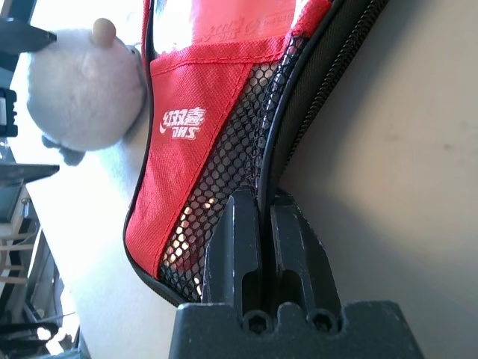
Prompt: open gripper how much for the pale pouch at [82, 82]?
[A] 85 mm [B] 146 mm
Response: [A] 85 mm

